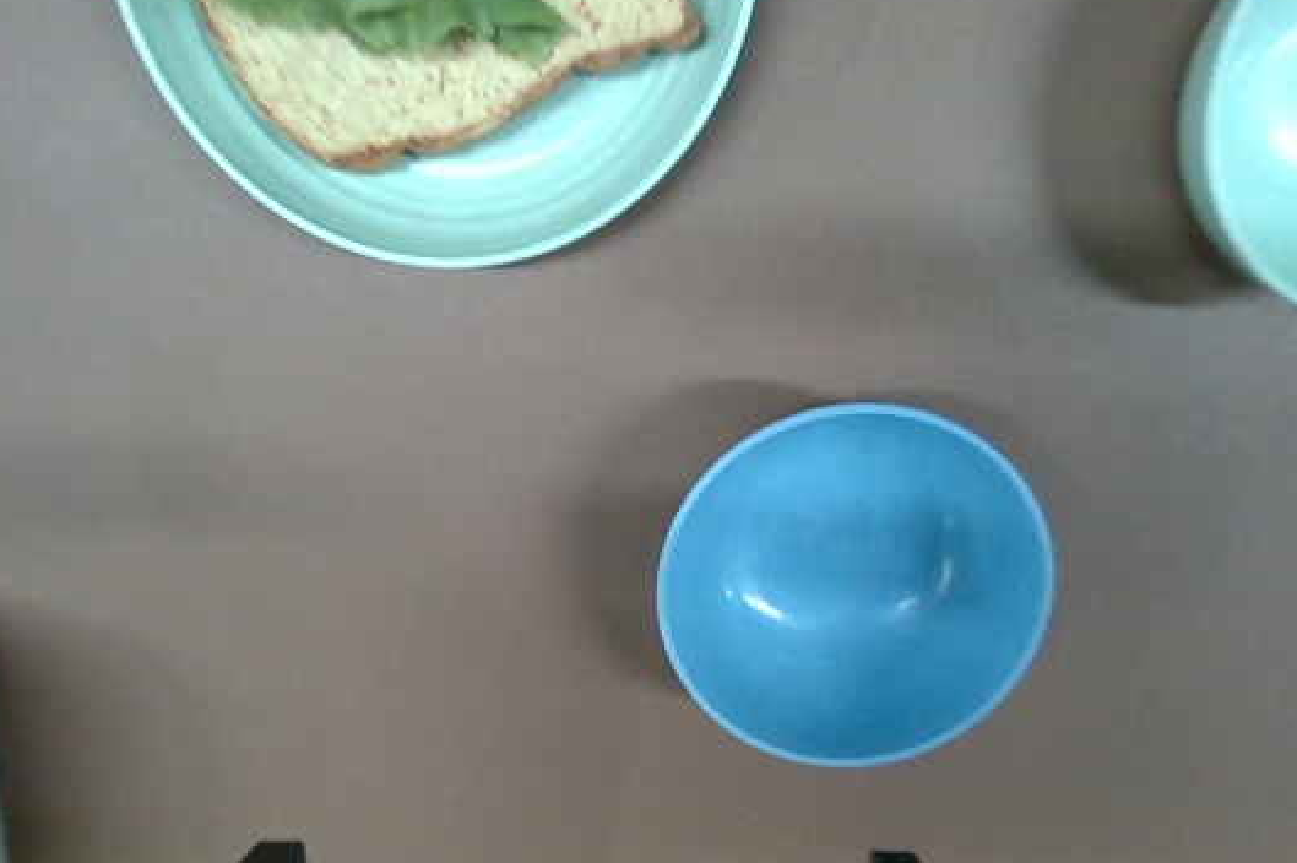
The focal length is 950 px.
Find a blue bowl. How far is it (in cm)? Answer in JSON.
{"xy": [854, 579], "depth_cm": 37.1}
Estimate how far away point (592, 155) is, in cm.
32.0
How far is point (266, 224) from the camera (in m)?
0.335
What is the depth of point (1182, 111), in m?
0.299
